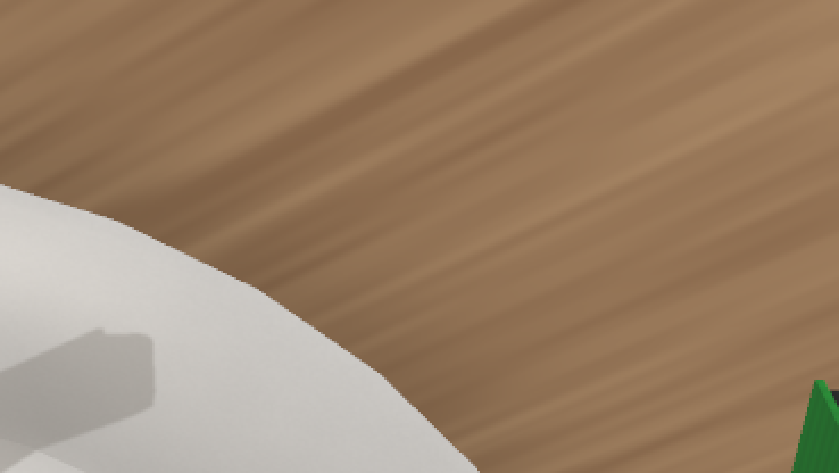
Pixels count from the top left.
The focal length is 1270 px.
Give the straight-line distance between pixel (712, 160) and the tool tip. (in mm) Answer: 102 mm
